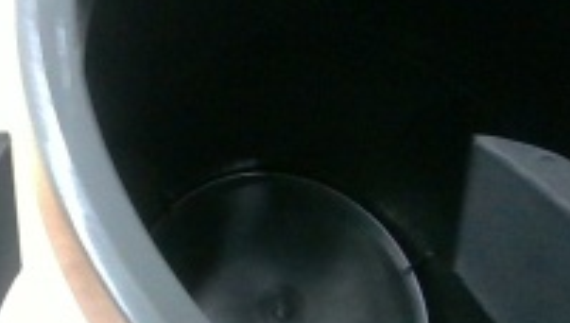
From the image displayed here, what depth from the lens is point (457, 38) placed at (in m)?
0.272

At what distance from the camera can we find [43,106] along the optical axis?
92mm

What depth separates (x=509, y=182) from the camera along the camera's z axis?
96 millimetres

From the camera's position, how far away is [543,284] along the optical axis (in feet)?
0.296

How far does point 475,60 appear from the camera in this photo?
27.5cm

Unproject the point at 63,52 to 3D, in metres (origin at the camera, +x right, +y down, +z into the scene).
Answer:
(-0.038, -0.019, 0.102)

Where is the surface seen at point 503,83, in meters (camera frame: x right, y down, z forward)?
(0.090, -0.033, 0.277)

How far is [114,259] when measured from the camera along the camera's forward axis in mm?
85

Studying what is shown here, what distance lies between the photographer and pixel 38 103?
0.304ft

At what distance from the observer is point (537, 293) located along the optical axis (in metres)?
0.092

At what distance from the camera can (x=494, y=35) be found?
0.879 feet
